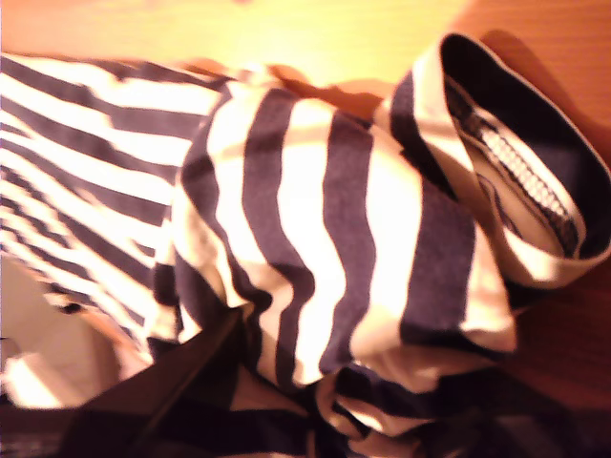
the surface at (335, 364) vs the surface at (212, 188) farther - the surface at (212, 188)
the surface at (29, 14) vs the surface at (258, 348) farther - the surface at (29, 14)
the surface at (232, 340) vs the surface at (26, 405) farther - the surface at (26, 405)
